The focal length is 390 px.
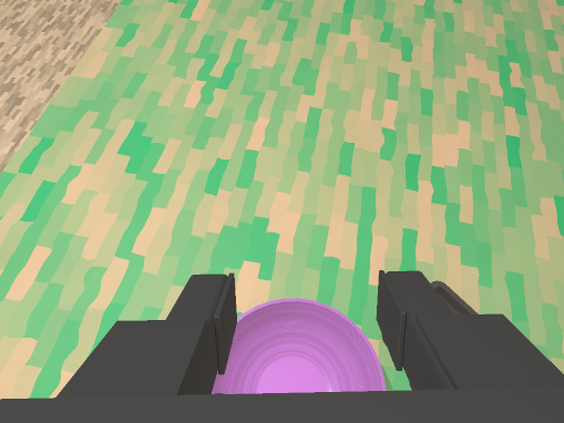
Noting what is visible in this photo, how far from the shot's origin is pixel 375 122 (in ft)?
1.67

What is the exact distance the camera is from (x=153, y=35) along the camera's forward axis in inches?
23.10

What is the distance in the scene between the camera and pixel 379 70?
0.56 meters

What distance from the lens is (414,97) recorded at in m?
0.53

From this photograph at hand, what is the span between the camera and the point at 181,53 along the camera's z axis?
0.57m

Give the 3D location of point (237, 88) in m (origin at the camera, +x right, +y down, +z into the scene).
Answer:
(-0.060, -0.169, 0.535)

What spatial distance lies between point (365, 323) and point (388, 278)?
0.864 ft

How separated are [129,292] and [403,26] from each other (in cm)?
56.1

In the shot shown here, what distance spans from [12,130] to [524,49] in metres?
1.44

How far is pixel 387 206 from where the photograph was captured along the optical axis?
1.452 feet

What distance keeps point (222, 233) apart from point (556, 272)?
14.36 inches

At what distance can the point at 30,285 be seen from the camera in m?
0.39

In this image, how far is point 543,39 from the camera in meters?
0.61

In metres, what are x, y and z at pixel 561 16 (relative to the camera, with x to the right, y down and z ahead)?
(0.474, -0.332, 0.642)

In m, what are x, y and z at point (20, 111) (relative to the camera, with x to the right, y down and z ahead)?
(-0.877, -0.336, 1.348)

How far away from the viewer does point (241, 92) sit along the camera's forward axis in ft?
1.74

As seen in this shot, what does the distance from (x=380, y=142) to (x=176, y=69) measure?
30.0 centimetres
